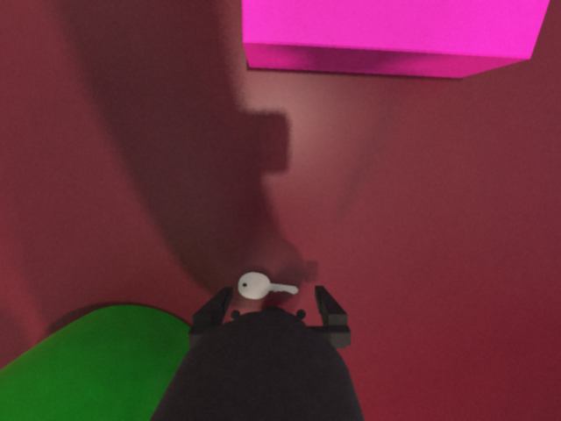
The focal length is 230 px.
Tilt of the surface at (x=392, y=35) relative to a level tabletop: 0°
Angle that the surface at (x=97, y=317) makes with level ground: 75°
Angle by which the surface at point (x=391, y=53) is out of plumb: 2°
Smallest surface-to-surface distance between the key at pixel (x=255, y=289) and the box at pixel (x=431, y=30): 5.9 inches
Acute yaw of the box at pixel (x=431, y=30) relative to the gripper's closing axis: 3°
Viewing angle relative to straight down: 19°
